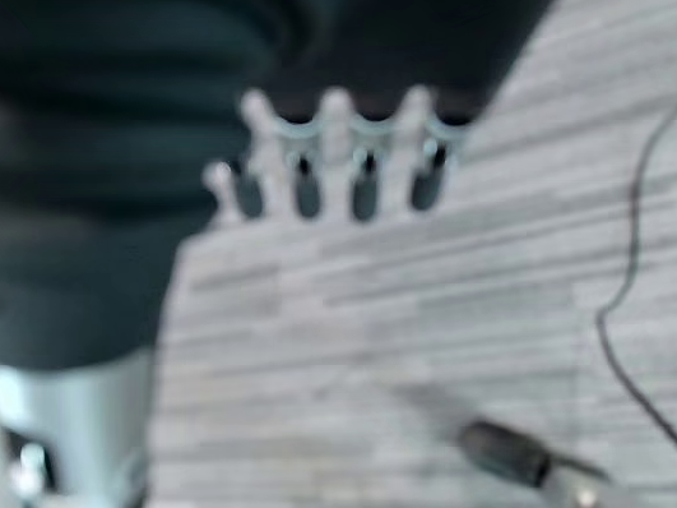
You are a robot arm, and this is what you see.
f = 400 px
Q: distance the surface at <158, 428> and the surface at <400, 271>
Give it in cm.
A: ~51.1 cm.
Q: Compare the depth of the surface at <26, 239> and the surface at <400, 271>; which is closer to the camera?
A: The surface at <26, 239>.
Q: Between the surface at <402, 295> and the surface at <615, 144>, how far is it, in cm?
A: ~35.5 cm.
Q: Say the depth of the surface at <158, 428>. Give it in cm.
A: ~70.3 cm.
